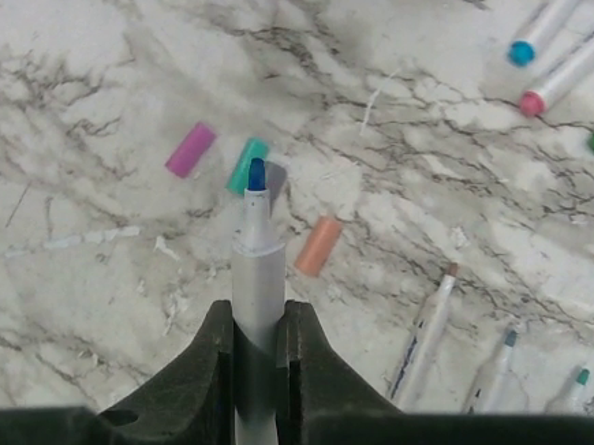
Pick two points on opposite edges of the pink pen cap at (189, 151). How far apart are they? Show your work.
True span ≈ 3.1 cm
Opposite edges: (173, 173), (208, 127)
Span in pixels = sqrt((208 - 173)^2 + (173 - 127)^2) = 58 px
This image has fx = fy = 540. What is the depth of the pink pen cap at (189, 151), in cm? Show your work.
Distance from the camera = focal length * true span / span in pixels = 540 * 3.1 / 58 = 28.9 cm
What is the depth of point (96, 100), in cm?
31.4
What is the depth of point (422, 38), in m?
0.274
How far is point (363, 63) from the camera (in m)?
0.280
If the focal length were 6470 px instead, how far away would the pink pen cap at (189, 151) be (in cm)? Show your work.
Distance from the camera = focal length * true span / span in pixels = 6470 * 3.1 / 58 = 345.8 cm
